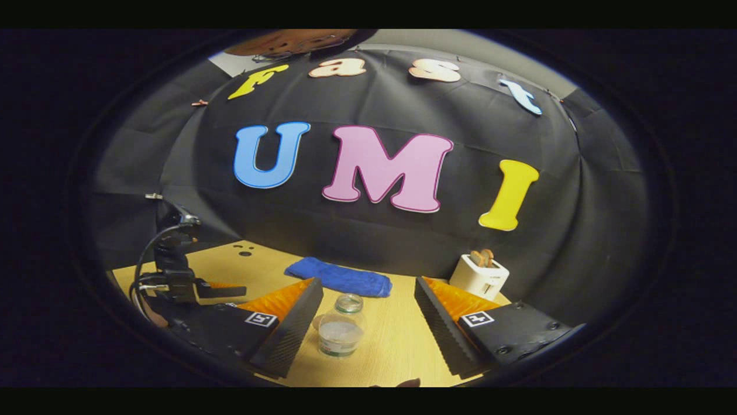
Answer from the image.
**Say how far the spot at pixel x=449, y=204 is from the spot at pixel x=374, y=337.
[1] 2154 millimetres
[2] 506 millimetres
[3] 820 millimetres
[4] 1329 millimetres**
2

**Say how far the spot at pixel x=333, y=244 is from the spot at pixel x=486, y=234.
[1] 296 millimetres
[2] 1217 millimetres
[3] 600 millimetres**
3

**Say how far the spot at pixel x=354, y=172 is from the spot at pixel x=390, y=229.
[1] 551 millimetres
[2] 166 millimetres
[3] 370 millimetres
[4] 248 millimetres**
4

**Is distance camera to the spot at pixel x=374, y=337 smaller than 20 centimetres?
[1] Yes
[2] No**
2

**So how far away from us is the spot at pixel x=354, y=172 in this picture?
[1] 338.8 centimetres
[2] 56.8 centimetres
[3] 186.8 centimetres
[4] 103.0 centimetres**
2

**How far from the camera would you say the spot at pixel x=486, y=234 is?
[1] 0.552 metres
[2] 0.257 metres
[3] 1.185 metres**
1

